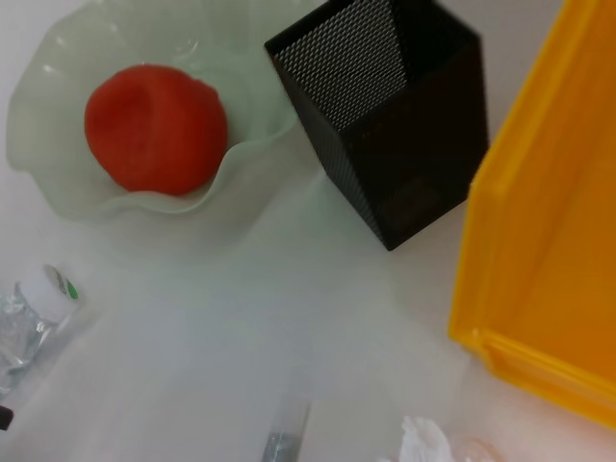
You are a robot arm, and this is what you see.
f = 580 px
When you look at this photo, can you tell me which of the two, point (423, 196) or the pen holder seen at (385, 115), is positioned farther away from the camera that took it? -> point (423, 196)
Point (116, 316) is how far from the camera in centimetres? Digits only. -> 35
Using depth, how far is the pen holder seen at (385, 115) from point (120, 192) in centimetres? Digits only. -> 20
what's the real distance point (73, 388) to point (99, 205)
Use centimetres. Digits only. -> 11
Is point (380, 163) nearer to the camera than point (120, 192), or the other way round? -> point (380, 163)
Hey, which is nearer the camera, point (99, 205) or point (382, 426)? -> point (382, 426)
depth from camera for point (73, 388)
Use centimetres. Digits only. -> 34
